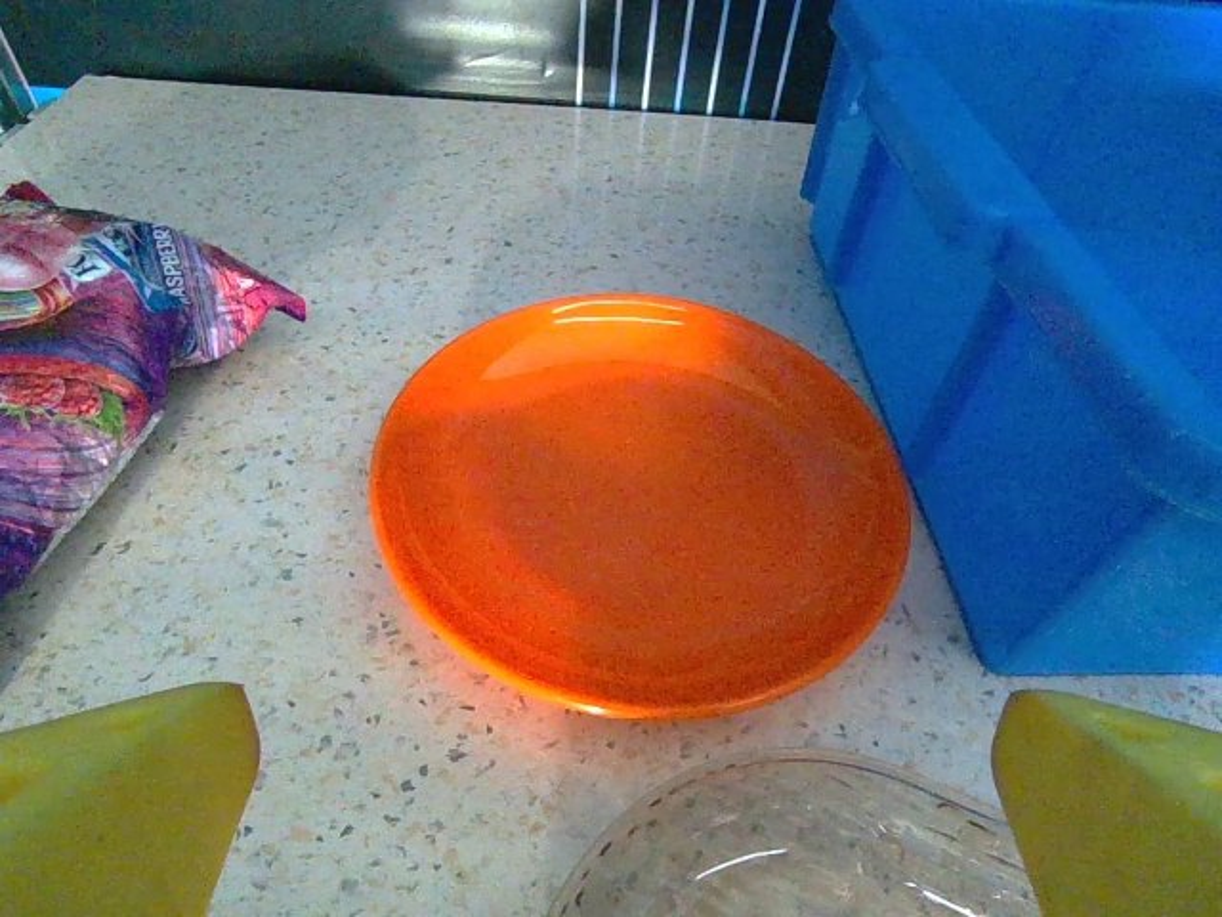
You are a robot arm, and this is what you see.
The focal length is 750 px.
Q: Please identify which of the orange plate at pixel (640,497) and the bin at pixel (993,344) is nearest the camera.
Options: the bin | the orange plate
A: the bin
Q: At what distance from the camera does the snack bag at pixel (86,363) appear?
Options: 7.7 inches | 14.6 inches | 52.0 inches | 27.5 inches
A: 7.7 inches
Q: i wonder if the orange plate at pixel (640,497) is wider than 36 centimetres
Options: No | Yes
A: No
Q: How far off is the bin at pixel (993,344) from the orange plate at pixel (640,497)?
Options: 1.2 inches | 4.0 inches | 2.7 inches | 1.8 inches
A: 4.0 inches
